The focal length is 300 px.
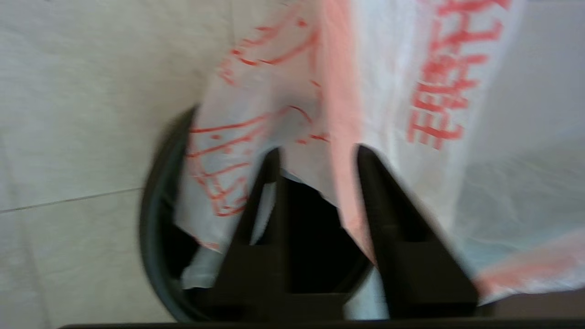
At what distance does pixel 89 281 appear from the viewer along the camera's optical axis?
0.437m

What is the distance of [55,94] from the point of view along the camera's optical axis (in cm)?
38.0

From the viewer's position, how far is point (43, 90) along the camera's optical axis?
0.374 metres

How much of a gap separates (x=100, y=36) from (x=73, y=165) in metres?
0.177

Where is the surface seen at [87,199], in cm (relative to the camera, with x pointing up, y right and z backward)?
(-4.4, -28.9, -41.6)

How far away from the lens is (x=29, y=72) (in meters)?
0.365

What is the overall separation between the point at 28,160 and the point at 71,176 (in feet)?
0.160

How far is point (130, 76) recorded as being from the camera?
418 mm

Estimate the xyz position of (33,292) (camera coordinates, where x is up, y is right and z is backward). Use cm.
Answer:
(-17.1, -35.5, -40.5)

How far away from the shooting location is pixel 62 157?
1.297 ft

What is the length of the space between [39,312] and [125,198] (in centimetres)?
19.0

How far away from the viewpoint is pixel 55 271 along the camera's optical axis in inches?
16.26

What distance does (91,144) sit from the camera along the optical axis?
0.408 meters

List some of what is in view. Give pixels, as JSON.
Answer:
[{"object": "bin", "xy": [150, 219]}]

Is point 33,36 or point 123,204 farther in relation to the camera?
point 123,204

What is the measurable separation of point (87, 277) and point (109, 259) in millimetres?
35
